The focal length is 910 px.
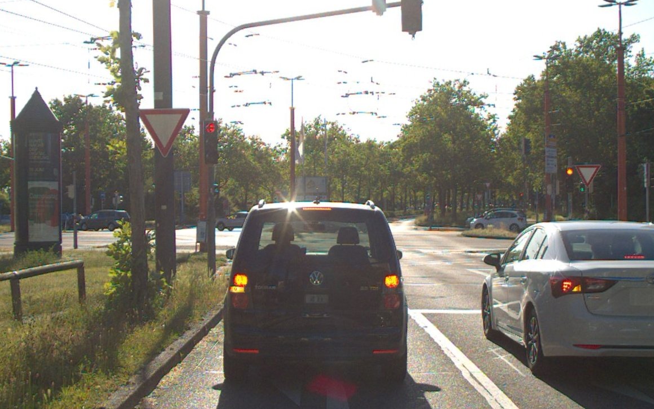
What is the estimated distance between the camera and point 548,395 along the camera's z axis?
7792 millimetres

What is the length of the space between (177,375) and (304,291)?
61.2 inches

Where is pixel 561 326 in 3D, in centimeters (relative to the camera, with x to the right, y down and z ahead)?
(216, 108, 842)

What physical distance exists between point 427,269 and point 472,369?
1861 cm

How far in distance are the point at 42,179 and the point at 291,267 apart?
2358cm

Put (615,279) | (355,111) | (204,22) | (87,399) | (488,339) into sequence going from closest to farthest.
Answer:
(87,399), (615,279), (488,339), (355,111), (204,22)

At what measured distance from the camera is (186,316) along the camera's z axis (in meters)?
12.1

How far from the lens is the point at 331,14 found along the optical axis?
57.5 ft

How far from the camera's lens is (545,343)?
8.73 m

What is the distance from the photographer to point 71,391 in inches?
274

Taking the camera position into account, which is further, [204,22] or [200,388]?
[204,22]

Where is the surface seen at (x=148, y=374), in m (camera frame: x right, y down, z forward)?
(-1.57, 1.43, 8.01)

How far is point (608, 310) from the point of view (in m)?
8.24

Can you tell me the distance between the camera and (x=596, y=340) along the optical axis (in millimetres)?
8162

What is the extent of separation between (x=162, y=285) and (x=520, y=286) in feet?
17.2

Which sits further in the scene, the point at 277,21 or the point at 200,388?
the point at 277,21

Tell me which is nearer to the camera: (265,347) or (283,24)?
(265,347)

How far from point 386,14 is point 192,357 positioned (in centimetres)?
924

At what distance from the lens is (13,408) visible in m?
6.31

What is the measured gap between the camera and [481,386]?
822cm

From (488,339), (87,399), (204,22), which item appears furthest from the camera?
(204,22)

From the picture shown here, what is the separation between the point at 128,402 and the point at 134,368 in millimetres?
1279

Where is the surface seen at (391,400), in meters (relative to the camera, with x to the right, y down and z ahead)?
(0.54, 1.58, 7.71)
